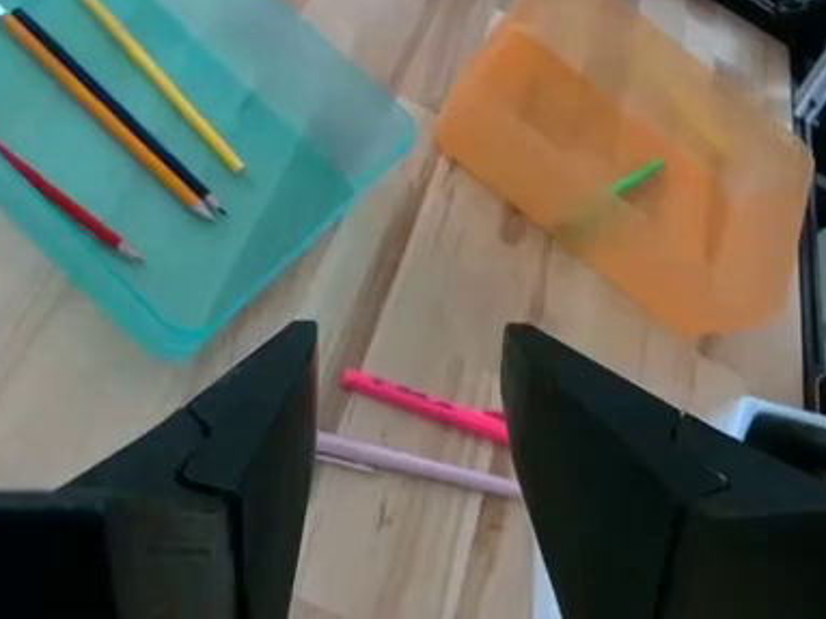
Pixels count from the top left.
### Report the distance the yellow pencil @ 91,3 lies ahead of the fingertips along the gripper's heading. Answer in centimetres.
35.7 cm

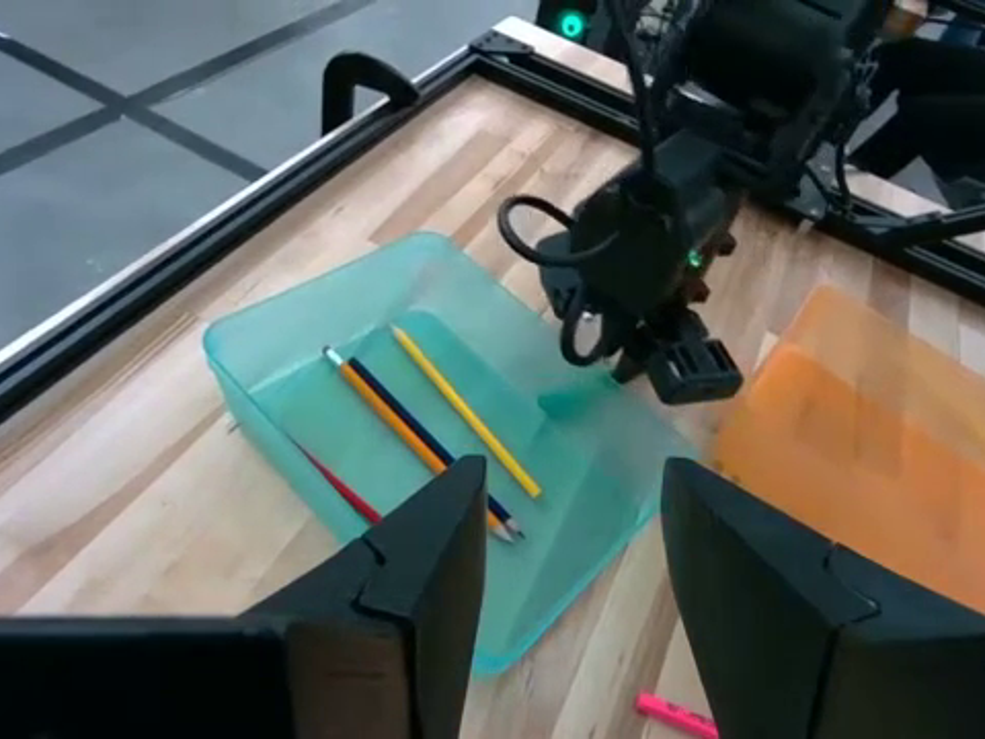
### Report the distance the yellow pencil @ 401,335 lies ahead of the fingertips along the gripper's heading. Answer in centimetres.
37.9 cm

